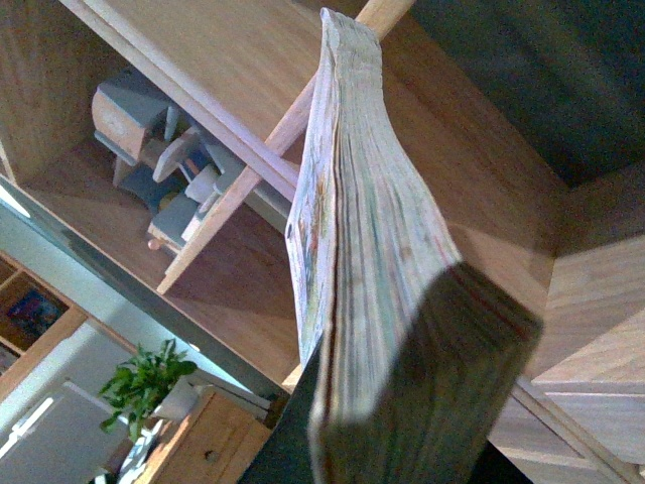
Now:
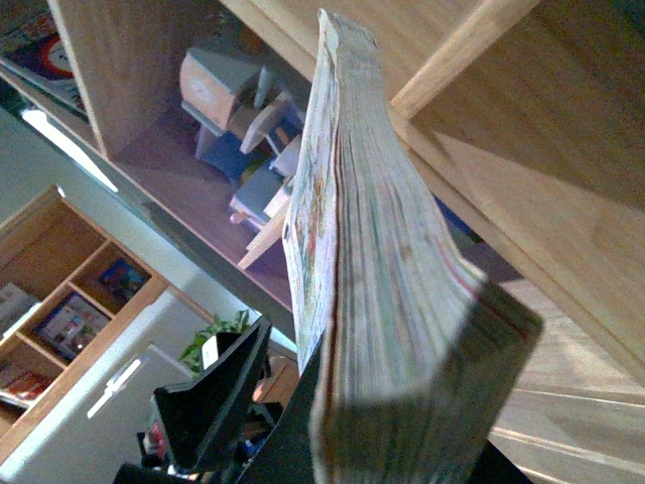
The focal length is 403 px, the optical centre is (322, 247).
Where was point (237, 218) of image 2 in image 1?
[155, 243]
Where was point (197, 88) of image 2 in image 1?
[108, 120]
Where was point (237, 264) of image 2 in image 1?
[155, 289]
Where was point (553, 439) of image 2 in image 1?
hidden
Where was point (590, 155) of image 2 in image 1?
[438, 187]
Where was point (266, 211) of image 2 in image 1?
[183, 236]
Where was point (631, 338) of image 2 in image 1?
hidden
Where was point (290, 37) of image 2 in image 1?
[180, 87]
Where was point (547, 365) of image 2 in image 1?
hidden
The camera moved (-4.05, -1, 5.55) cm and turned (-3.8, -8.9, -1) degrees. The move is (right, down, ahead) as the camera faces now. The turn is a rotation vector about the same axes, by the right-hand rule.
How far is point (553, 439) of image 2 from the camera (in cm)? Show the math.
Same point in image 1: hidden, so can't triangulate
Depth by eye ≈ 55.9 cm
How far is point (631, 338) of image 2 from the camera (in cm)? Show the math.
Same point in image 1: hidden, so can't triangulate
Depth by eye ≈ 31.5 cm
